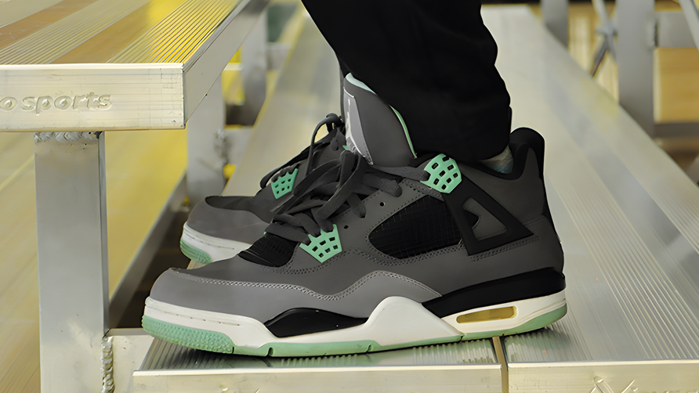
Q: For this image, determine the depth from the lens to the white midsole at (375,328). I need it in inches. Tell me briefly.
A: About 39.6 inches.
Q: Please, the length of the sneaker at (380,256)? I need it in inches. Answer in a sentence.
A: It's about 11.5 inches long.
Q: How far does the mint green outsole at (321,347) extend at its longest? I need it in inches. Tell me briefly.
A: Roughly 11.4 inches at its longest.
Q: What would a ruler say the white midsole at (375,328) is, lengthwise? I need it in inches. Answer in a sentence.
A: It's 11.5 inches long.
